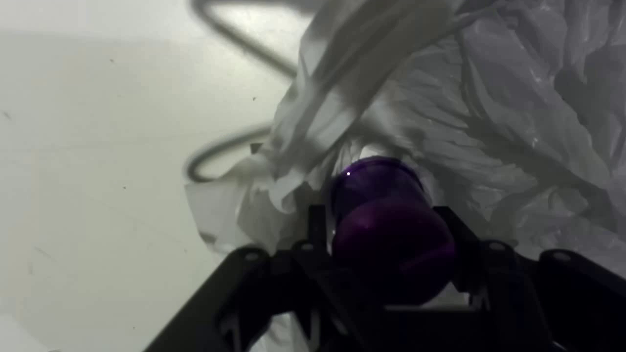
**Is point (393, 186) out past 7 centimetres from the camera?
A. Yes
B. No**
A

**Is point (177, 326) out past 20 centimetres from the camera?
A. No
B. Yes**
A

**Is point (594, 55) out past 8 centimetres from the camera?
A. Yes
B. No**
A

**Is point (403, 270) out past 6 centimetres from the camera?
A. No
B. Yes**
B

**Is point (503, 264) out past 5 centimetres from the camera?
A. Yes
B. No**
A

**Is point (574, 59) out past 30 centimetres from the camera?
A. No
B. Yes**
A

